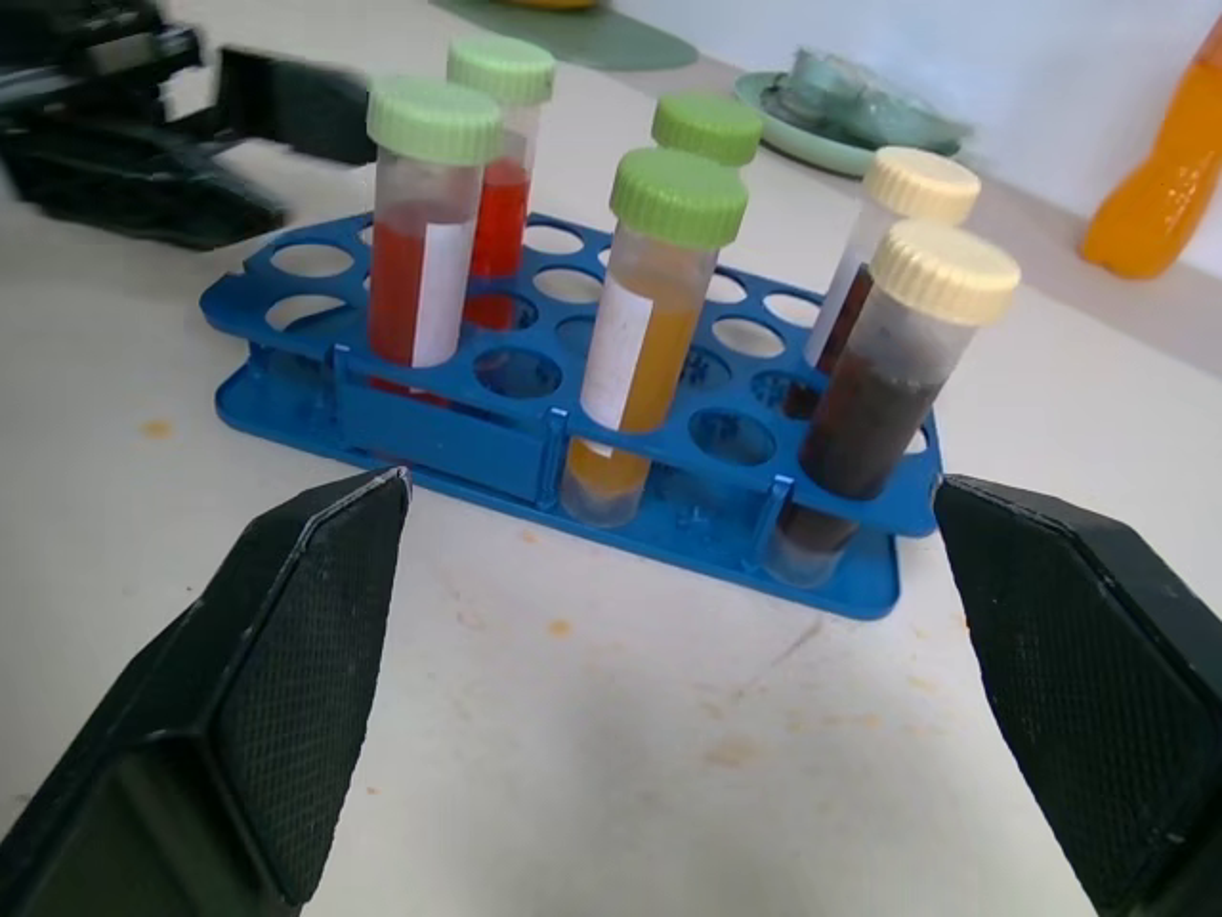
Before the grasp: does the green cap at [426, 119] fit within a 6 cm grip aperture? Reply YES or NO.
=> YES.
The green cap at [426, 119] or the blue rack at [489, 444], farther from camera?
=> The blue rack.
